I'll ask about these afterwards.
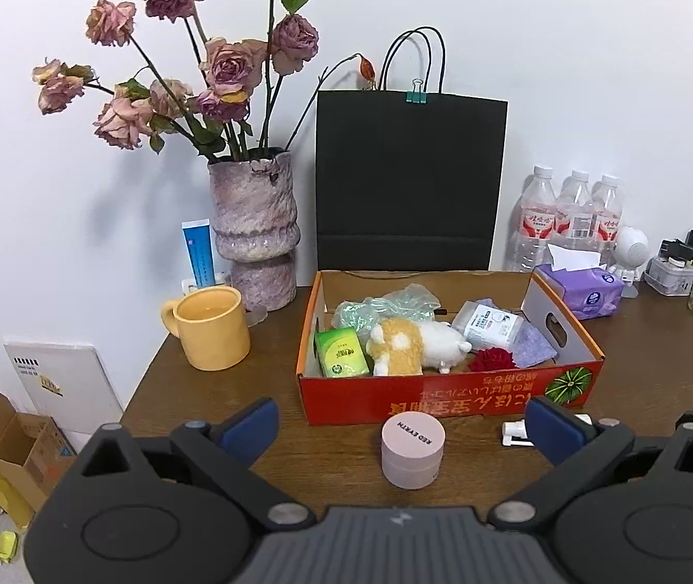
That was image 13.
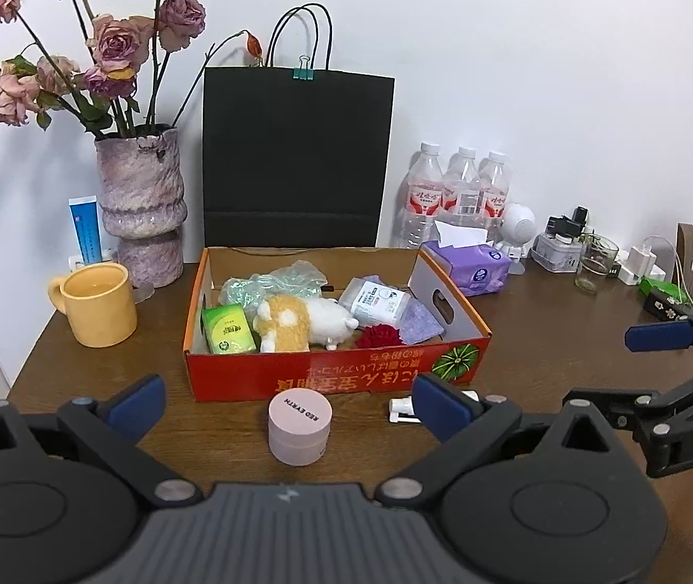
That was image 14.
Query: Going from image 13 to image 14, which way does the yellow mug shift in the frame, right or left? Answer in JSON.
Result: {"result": "left"}
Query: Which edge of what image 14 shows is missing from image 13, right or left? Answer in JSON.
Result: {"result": "right"}
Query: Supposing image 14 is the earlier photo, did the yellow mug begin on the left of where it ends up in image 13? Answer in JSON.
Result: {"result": "yes"}
